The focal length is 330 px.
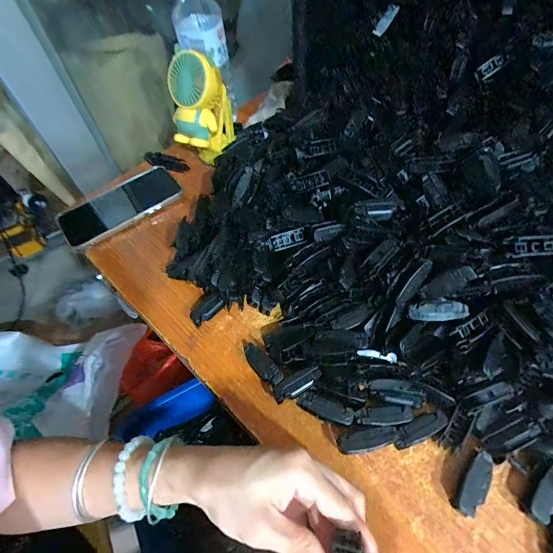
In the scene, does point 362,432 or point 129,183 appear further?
point 129,183

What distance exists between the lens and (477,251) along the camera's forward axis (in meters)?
0.30

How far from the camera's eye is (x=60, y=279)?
1.15 metres

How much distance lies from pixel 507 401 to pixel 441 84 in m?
0.42

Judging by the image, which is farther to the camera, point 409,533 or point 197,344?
point 197,344

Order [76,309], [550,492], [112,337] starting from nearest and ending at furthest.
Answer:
[550,492] → [112,337] → [76,309]

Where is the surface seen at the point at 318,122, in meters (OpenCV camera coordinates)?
(0.054, -0.201, 0.430)

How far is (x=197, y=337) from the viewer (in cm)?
35.7

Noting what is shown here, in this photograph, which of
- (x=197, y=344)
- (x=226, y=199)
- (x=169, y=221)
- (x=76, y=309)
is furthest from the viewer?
(x=76, y=309)

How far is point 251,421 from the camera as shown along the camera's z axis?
12.18 inches

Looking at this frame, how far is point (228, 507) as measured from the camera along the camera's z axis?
206mm

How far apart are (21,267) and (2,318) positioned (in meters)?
0.19

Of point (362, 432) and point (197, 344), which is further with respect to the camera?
point (197, 344)

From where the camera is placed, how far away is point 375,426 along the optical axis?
0.925 ft

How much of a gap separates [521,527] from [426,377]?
12.2cm

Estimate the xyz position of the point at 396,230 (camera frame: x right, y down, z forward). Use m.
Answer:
(0.116, -0.045, 0.320)

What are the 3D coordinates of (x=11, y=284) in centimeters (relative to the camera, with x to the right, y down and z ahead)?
(-94.9, 2.8, 118.6)

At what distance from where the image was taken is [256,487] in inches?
8.12

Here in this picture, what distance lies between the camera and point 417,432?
278 millimetres

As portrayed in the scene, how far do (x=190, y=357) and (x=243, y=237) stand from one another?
0.14 meters

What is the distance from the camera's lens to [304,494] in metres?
0.21

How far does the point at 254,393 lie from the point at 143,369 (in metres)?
0.62

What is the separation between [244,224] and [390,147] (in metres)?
0.20
